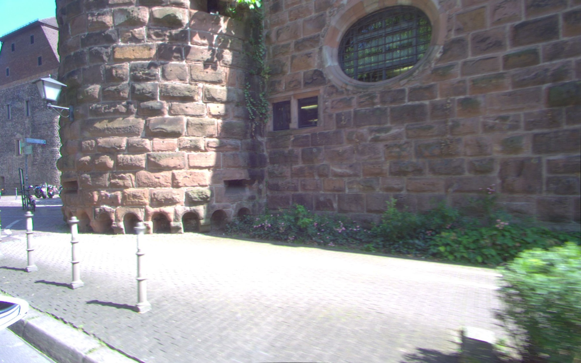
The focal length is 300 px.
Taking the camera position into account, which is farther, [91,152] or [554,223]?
[91,152]

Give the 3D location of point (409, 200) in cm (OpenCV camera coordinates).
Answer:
(267, 29, 668)

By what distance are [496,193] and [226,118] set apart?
6390 mm

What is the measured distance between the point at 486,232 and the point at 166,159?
6984 mm

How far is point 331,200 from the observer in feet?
25.1

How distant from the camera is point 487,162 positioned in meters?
5.91

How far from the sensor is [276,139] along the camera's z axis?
847cm

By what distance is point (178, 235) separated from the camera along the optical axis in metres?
7.37

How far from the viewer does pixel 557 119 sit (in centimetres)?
535

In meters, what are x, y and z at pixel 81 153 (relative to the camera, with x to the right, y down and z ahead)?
(-5.46, -0.85, 7.74)

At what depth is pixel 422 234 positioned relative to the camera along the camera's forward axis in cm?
578

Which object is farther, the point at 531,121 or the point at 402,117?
the point at 402,117

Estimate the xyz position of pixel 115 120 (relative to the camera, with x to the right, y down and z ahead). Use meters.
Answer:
(-4.34, -1.58, 7.36)

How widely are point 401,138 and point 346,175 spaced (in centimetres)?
154

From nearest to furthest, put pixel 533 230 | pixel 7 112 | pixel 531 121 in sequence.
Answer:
1. pixel 533 230
2. pixel 531 121
3. pixel 7 112

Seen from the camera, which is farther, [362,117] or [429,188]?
[362,117]

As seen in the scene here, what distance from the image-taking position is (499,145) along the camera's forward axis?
19.1ft

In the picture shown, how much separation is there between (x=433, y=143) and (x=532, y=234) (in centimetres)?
242

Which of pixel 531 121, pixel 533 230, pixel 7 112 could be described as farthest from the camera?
pixel 7 112

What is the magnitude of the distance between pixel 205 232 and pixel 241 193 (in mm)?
1414

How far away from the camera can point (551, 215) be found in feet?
17.8

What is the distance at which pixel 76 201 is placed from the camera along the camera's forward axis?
7.83 meters

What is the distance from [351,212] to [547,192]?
3.79 meters
